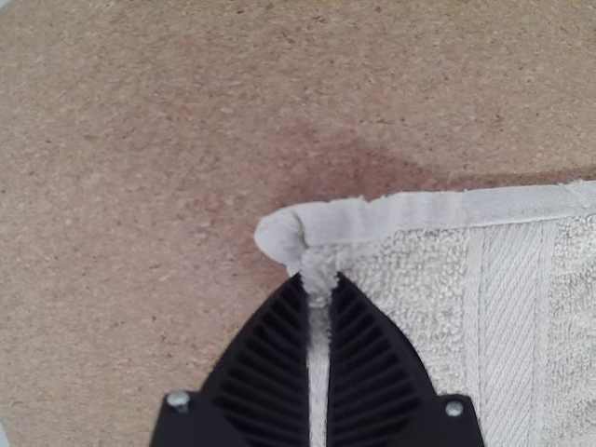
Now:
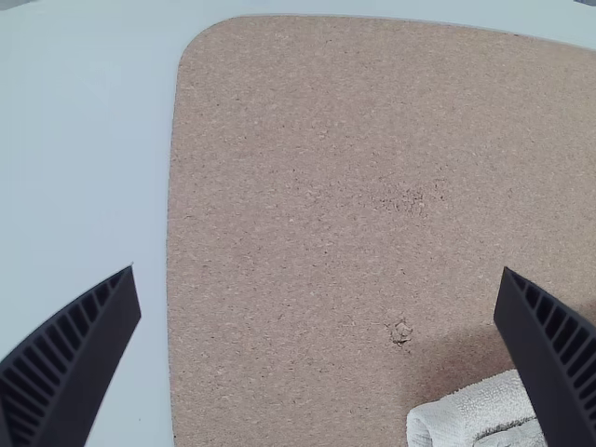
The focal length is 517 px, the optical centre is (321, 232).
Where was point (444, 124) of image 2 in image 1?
[480, 160]
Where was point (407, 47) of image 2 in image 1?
out of view
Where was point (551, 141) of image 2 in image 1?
out of view
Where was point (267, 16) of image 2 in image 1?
out of view
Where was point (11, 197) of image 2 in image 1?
out of view
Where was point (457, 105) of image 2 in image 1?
[507, 109]
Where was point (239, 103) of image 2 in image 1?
[34, 182]
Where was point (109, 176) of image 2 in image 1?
out of view
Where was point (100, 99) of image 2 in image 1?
out of view
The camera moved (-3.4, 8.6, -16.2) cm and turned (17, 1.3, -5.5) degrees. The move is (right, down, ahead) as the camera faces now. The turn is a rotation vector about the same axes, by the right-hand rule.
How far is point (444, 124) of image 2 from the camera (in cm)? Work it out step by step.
Same point in image 1: (480, 160)
Lens distortion: too large to triangulate
Estimated depth ≈ 28.7 cm
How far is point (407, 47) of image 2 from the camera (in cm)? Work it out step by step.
Same point in image 1: out of view, so can't triangulate
Estimated depth ≈ 29.5 cm
